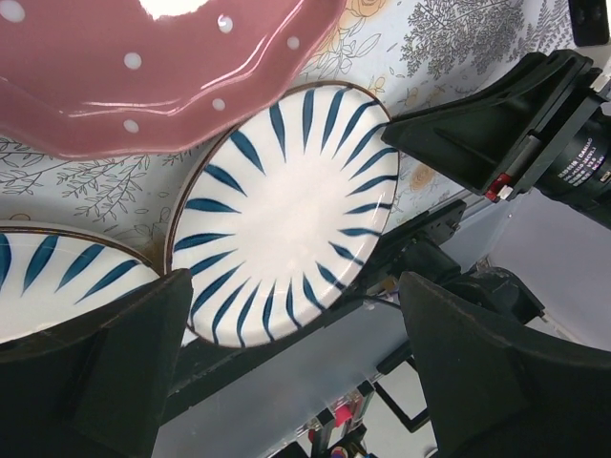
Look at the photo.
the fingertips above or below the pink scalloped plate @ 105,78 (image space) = below
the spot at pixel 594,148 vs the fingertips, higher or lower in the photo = higher
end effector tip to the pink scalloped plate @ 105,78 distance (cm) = 11
